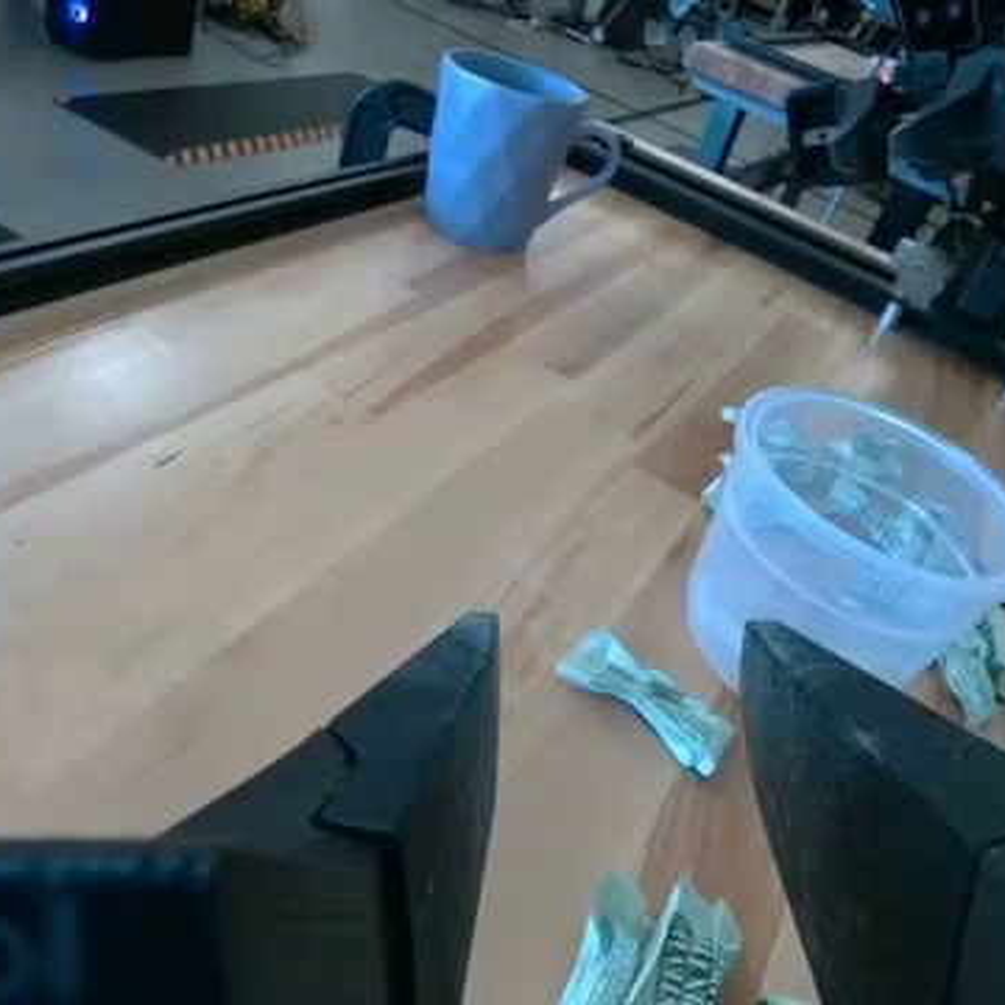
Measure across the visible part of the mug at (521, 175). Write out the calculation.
True size ≈ 11.7 cm
Edges: (510, 250), (537, 68)
Size in pixels = sqrt((537 - 510)^2 + (250 - 68)^2) = 184 px
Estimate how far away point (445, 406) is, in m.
0.41
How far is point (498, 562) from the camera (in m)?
0.34
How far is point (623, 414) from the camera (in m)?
0.46
